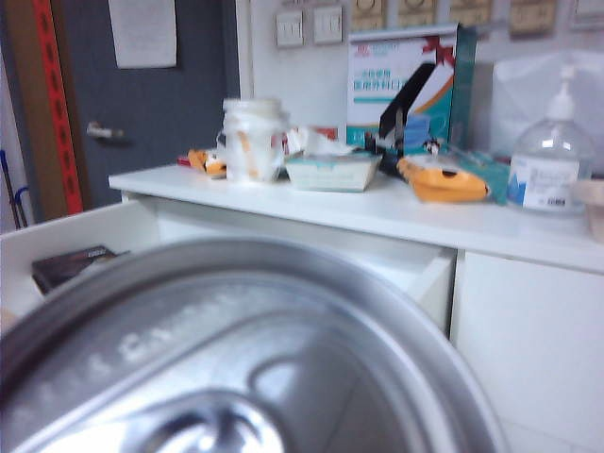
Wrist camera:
I'd like to know the distance between the surface at (x=578, y=185) and the surface at (x=3, y=123). Roughly is fine. Around 2274 mm.
how much deeper in the frame is the surface at (x=185, y=104) than the surface at (x=578, y=185)
Roughly is fine. Around 981 mm.
The surface at (x=335, y=39) — depth? Roughly is fine. Around 1162 mm.
how far away is the surface at (x=202, y=205) from the camera in this shot
Roughly is fine. Around 650 mm.
Looking at this photo, what's the depth of the surface at (x=3, y=123)? Roughly is fine. Around 1944 mm.
What's the depth of the surface at (x=279, y=28) in this frame? Roughly is fine. Around 1245 mm.
how far the surface at (x=475, y=190) from the surface at (x=202, y=205)
Roughly is fine. Around 385 mm.
